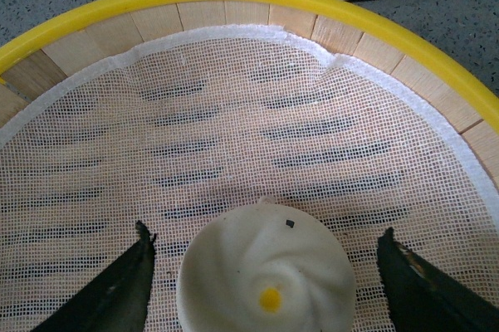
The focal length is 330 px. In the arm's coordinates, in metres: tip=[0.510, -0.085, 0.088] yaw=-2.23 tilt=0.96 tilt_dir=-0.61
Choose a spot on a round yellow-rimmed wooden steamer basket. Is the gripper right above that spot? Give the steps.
Round yellow-rimmed wooden steamer basket: pixel (105, 27)
Where the gripper would land: (261, 247)
Gap right in the picture ≈ -0.055 m
Gap up in the picture ≈ 0.076 m
Picture right, in the arm's axes = (cos(yaw), sin(yaw)) = (cos(-2.23), sin(-2.23)) = (-0.612, -0.790)
Picture up, in the arm's axes = (-sin(yaw), cos(yaw)) = (0.790, -0.612)
Move = gap right × picture right + gap up × picture up = -0.055 × (-0.612, -0.790) + 0.076 × (0.790, -0.612) = (0.094, -0.003) m
Target = tip + move = (0.510, -0.085) + (0.094, -0.003) = (0.604, -0.088) m
Length of the move = √(0.094² + (-0.003)²) = 0.094 m
Lined up (within 0.02 m)? 0.094 ≥ 0.02, so no
